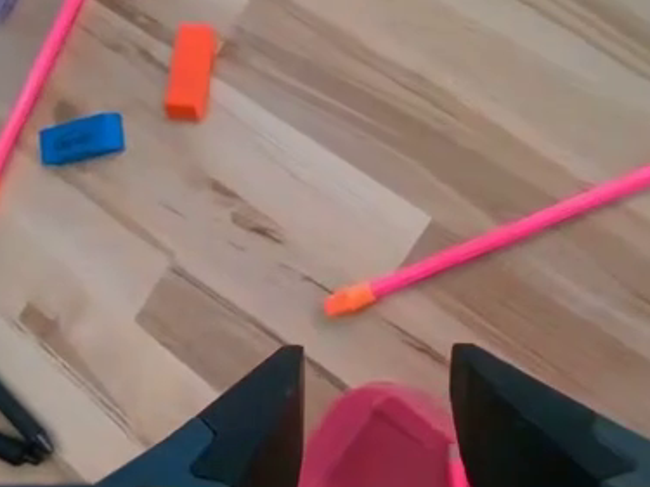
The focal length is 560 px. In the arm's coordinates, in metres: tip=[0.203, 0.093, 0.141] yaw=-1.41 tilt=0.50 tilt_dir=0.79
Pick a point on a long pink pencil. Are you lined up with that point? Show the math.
Long pink pencil: at (352, 297)
Spot straight below the gripper: (460, 325)
Error right in the image ≈ -0.049 m
Error up in the image ≈ 0.013 m
Image right, in the arm's axes = (cos(yaw), sin(yaw)) = (cos(-1.41), sin(-1.41)) = (0.160, -0.987)
Image up, in the arm's axes = (-sin(yaw), cos(yaw)) = (0.987, 0.160)
Move = error right · image right + error up · image up = -0.049 · (0.160, -0.987) + 0.013 · (0.987, 0.160) = (0.005, 0.050) m
New position = tip + move = (0.203, 0.093) + (0.005, 0.050) = (0.208, 0.143) m
Distance to move = √(0.005² + 0.050²) = 0.050 m
Lined up (within 0.02 m)? 0.050 ≥ 0.02, so no
